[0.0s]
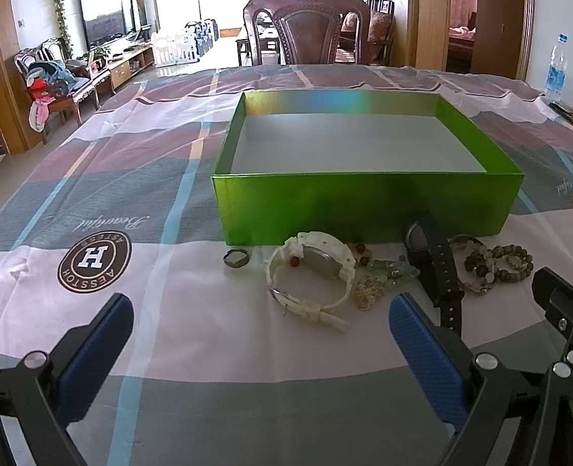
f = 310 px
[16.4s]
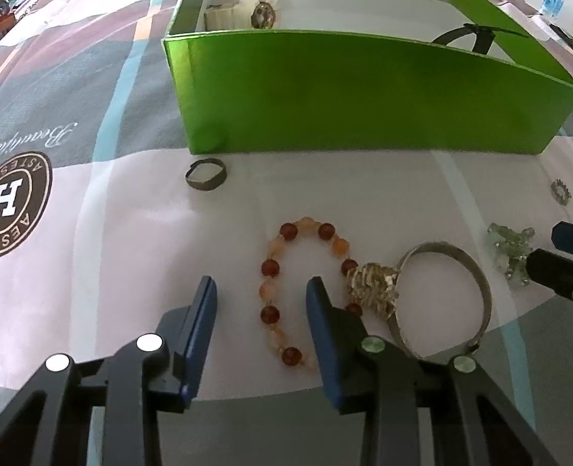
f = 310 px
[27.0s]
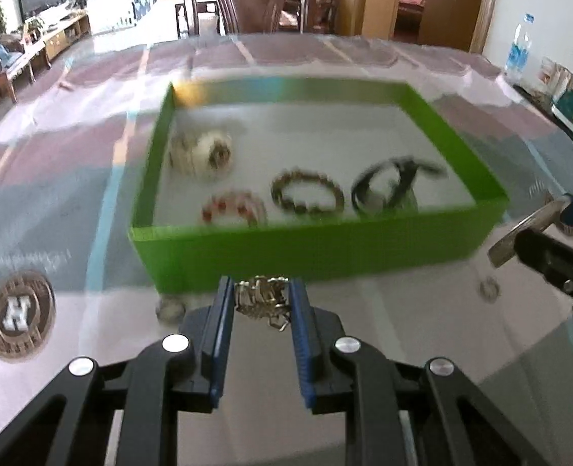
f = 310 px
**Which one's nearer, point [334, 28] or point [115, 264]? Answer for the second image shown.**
point [115, 264]

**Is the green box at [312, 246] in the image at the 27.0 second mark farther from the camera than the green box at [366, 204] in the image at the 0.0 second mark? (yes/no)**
no

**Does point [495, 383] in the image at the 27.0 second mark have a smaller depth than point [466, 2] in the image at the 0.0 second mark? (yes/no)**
yes

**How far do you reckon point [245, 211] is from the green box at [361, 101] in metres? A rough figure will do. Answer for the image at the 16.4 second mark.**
approximately 0.08 meters

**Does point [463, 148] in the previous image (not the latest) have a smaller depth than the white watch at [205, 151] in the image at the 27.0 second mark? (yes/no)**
yes

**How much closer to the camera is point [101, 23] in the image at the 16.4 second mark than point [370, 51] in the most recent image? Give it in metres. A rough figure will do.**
0.35 meters

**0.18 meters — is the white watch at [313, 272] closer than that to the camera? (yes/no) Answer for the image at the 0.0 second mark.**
no

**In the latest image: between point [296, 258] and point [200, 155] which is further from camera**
point [200, 155]

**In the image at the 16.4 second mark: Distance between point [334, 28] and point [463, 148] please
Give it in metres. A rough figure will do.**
approximately 0.16 meters

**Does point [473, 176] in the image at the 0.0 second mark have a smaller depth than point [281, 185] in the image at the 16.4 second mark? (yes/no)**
no

